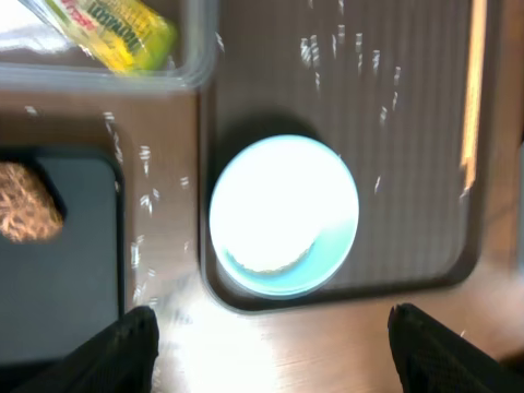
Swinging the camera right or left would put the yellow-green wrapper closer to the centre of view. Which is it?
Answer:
left
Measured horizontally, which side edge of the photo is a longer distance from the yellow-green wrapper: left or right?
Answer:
right
